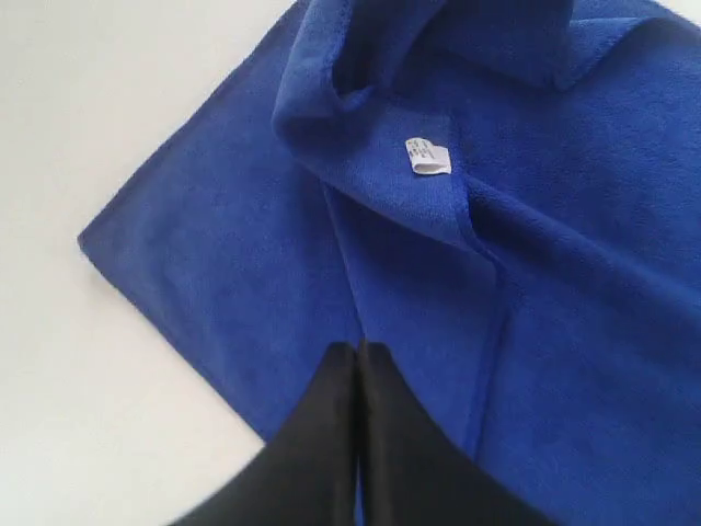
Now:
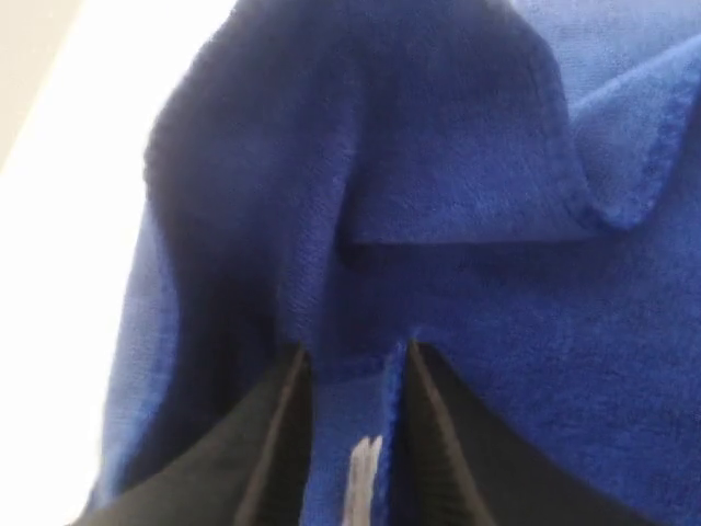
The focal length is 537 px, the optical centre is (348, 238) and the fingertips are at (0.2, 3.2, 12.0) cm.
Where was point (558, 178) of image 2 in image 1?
[548, 54]
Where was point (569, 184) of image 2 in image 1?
[550, 60]
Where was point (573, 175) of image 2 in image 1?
[554, 56]
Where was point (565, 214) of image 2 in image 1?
[542, 72]
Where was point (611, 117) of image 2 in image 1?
[578, 36]
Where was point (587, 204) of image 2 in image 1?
[552, 73]
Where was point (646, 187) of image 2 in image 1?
[575, 75]
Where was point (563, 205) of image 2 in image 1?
[544, 68]
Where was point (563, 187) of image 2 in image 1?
[548, 60]
